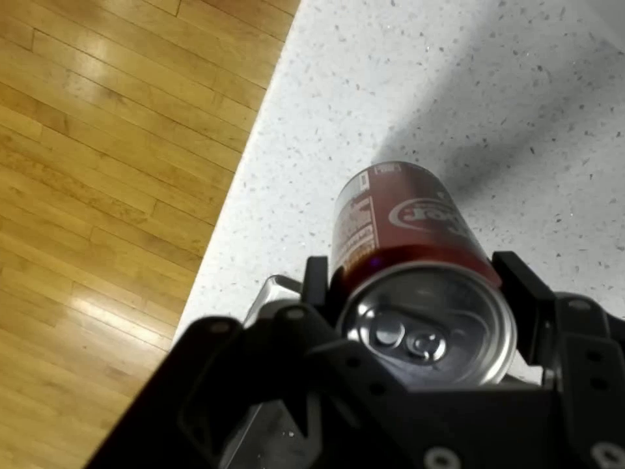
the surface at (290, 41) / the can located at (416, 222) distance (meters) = 0.134
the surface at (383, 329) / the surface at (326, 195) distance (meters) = 0.140
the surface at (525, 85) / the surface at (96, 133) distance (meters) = 1.216
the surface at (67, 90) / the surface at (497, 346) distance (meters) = 1.306
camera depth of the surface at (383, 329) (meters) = 0.140
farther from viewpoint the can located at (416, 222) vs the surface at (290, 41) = surface at (290, 41)
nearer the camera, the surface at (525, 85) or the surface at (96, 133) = surface at (525, 85)
